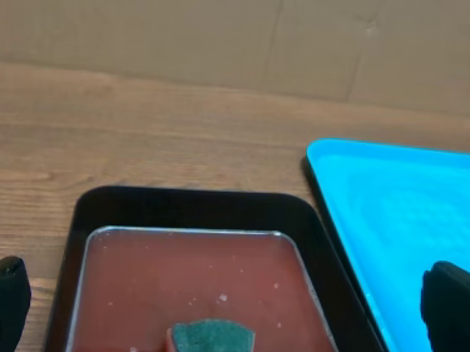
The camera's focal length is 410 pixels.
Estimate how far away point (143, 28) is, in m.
0.57
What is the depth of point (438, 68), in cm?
65.6
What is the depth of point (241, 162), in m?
0.45
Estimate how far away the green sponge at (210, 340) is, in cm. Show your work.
Real size: about 4.7 cm
Endpoints: (172, 340), (253, 340)
Apparent size = 253 - 172 = 81 px
Depth = focal length * real size / apparent size = 410 * 4.7 / 81 = 23.8 cm
